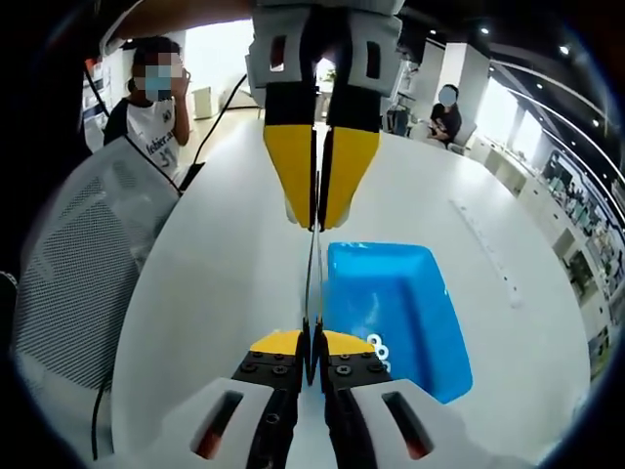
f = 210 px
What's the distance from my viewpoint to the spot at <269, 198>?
~32.9 centimeters.
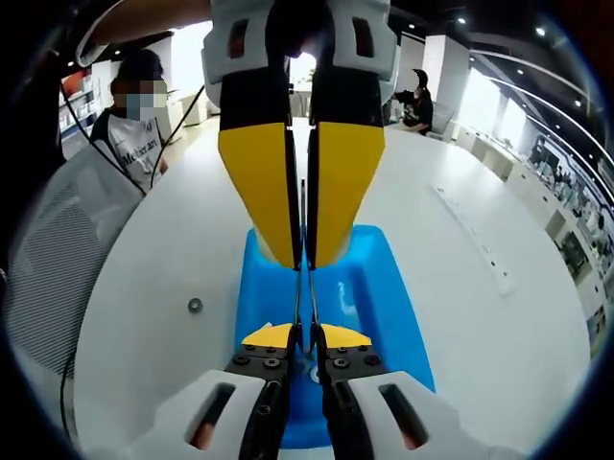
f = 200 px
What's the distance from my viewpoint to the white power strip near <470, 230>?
~28.1 centimeters.
